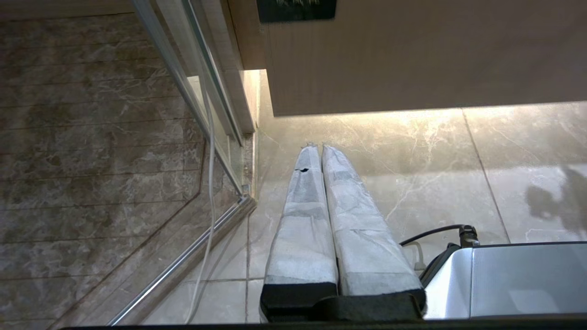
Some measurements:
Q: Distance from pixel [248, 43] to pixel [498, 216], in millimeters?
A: 615 millimeters
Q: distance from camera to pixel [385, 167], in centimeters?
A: 67.5 centimeters
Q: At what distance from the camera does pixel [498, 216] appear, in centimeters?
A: 61.6 centimeters
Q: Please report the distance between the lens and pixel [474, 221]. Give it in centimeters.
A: 61.4 centimeters
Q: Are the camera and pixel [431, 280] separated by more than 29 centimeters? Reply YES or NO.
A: YES
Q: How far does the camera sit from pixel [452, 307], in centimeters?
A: 39.8 centimeters
